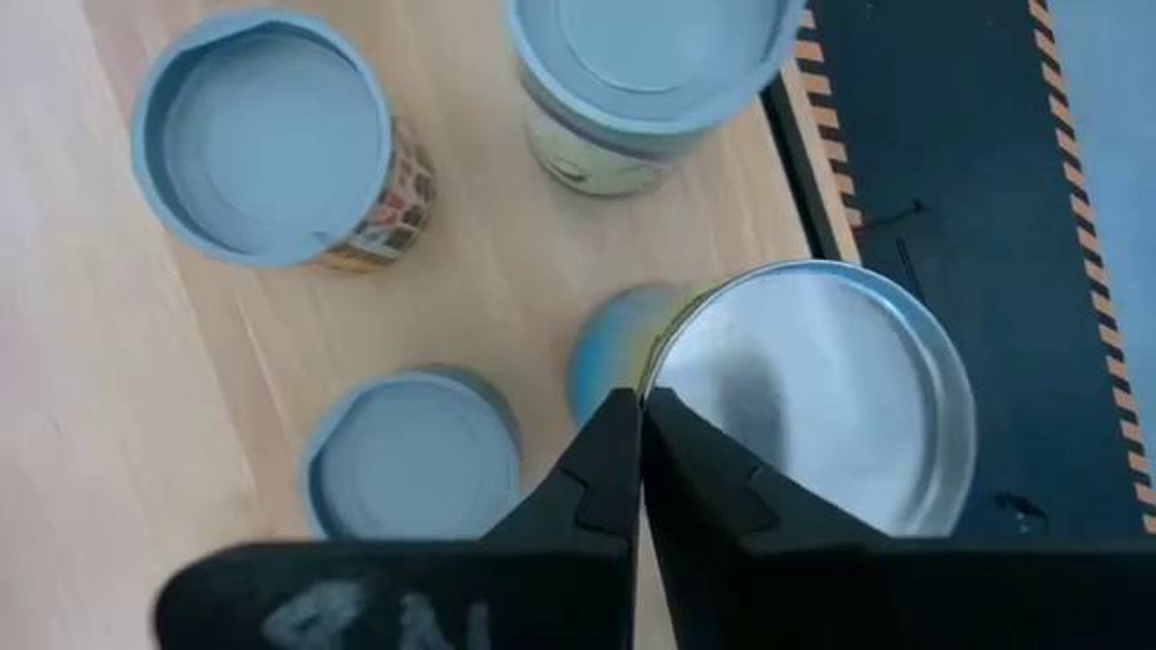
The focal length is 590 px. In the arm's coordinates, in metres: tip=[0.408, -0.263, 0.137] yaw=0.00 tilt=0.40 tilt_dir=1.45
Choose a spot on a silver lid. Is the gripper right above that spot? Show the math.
Silver lid: at (813, 398)
Where the gripper would land: (595, 385)
Offset right in the picture ≈ 0.037 m
Offset up in the picture ≈ 0.003 m
Picture right, in the arm's axes = (cos(yaw), sin(yaw)) = (cos(0.00), sin(0.00)) = (1.000, 0.000)
Picture up, in the arm's axes = (-sin(yaw), cos(yaw)) = (0.000, 1.000)
Move = offset right × picture right + offset up × picture up = 0.037 × (1.000, 0.000) + 0.003 × (0.000, 1.000) = (0.037, 0.003) m
Goal = tip + move = (0.408, -0.263) + (0.037, 0.003) = (0.445, -0.260) m
Distance to move = √(0.037² + 0.003²) = 0.037 m
Lined up (within 0.02 m)? 0.037 ≥ 0.02, so no
